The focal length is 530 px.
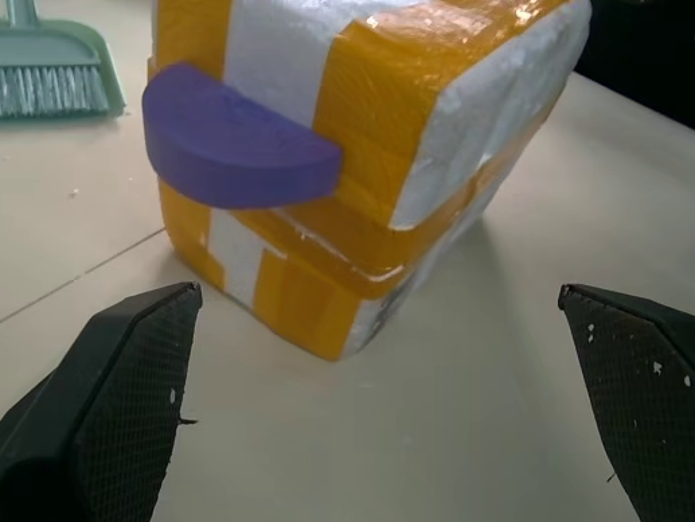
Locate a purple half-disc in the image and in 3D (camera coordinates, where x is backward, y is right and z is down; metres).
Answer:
(239, 137), at (-0.206, -0.042, -0.048)

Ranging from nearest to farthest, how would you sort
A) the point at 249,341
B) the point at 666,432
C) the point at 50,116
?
the point at 666,432, the point at 249,341, the point at 50,116

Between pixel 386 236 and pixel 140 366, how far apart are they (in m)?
0.165

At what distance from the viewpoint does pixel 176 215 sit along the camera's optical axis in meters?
0.314

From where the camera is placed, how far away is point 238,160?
0.647ft

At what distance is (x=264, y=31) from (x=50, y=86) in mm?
297

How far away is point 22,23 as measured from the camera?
17.28 inches

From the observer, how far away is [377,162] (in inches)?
8.06

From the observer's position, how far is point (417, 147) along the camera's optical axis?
0.192 metres

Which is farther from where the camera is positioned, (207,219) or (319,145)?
(207,219)

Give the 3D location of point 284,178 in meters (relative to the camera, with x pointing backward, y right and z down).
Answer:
(-0.203, -0.024, -0.032)

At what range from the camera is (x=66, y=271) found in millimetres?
314

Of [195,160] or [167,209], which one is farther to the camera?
[167,209]

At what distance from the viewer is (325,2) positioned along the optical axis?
197mm

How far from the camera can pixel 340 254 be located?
0.817 ft

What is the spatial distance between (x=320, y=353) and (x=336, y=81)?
0.169 meters

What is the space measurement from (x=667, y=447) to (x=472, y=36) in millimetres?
175

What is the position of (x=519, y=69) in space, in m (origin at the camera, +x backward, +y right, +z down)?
(-0.221, 0.071, -0.080)

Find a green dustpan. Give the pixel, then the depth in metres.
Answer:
[16, 70], 0.409 metres
